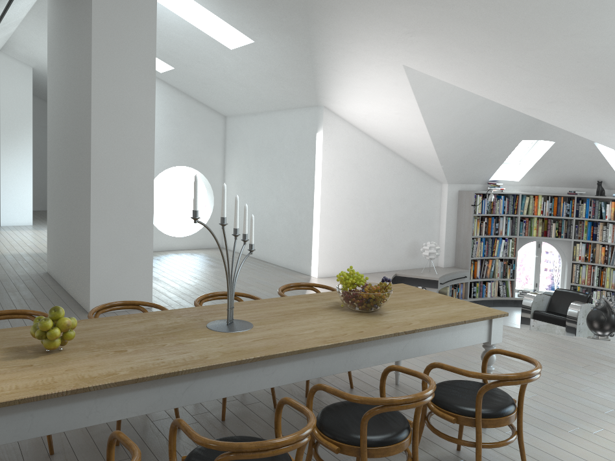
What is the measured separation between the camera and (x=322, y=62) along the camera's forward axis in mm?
7041

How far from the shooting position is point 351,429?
2752 mm

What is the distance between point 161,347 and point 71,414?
1.92ft

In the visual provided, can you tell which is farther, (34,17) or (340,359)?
(34,17)

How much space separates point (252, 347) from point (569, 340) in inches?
172

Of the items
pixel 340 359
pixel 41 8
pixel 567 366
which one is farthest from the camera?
pixel 41 8

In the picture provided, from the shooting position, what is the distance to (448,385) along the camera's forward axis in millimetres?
3352

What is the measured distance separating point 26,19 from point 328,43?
650cm

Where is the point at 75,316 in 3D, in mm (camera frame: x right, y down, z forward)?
(-2509, 932, 6230)

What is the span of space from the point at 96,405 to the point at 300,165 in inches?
275

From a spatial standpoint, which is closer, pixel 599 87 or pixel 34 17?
pixel 599 87

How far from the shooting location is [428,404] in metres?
3.17

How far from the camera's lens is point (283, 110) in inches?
374

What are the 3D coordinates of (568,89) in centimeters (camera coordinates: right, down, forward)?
(251, -136, 552)

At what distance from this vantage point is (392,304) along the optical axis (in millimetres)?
3947

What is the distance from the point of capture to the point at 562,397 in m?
4.52

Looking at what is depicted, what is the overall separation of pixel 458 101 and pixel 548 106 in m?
1.58

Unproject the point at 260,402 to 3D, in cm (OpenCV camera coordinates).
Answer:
(-34, 124, 420)

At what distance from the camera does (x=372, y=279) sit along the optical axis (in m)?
8.92

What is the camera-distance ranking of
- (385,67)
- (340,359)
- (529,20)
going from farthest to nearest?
(385,67) → (529,20) → (340,359)

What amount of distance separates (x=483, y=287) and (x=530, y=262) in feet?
55.3

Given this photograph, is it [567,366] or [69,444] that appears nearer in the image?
[69,444]

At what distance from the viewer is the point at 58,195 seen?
7.72 m
